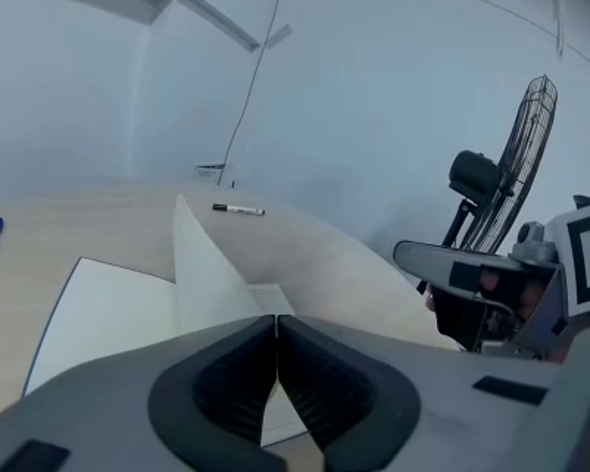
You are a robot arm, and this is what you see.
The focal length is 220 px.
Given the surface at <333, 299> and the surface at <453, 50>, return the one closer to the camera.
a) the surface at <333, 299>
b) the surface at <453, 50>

a

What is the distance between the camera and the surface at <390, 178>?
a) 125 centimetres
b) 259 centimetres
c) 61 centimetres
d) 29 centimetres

a

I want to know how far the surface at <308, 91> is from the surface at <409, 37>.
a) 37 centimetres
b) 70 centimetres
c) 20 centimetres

b

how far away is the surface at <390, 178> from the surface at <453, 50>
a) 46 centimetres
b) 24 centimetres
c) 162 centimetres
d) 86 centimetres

d

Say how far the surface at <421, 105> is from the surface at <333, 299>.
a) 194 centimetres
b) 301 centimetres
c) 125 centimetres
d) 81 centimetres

c

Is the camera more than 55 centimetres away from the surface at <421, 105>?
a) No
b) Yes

b

